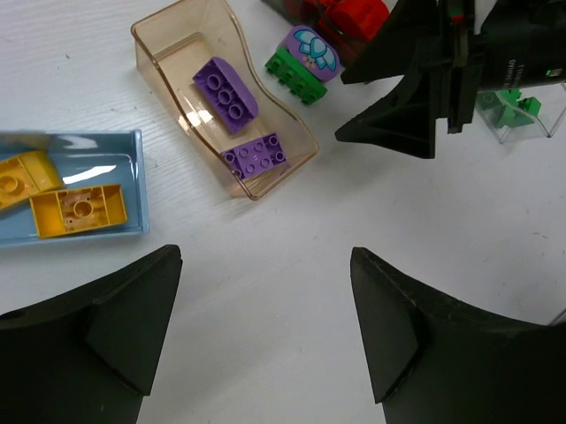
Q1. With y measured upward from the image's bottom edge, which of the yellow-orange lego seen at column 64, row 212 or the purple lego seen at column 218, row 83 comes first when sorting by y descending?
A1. The purple lego

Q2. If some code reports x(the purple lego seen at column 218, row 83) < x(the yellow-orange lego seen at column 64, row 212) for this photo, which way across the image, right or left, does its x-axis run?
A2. Left

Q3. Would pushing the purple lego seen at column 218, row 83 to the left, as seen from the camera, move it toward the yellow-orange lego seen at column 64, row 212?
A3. Yes

